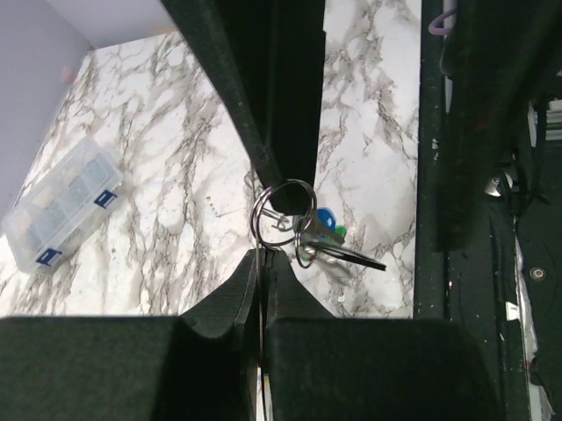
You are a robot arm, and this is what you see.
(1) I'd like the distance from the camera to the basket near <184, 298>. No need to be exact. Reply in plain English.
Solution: I can't spot any basket.
